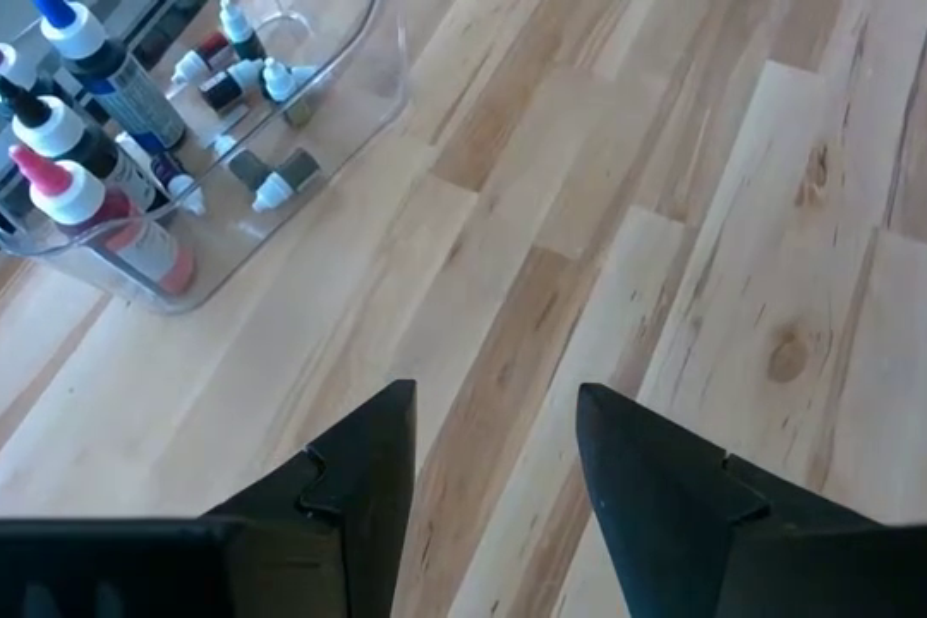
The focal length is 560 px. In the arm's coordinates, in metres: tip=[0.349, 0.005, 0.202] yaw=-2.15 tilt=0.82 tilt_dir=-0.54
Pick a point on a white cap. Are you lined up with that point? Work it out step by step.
White cap: at (52, 138)
Where the gripper would land if lowered straight down: (492, 523)
Gap right in the image: about -0.215 m
Gap up in the image: about 0.169 m
Image right, in the arm's axes = (cos(yaw), sin(yaw)) = (cos(-2.15), sin(-2.15)) = (-0.547, -0.837)
Image up, in the arm's axes = (-sin(yaw), cos(yaw)) = (0.837, -0.547)
Move = gap right * image right + gap up * image up = -0.215 * (-0.547, -0.837) + 0.169 * (0.837, -0.547) = (0.259, 0.088) m
Target = tip + move = (0.349, 0.005) + (0.259, 0.088) = (0.608, 0.093) m
Distance to move = sqrt(0.259^2 + 0.088^2) = 0.274 m
Lined up (within 0.02 m)? 0.274 >= 0.02, so no
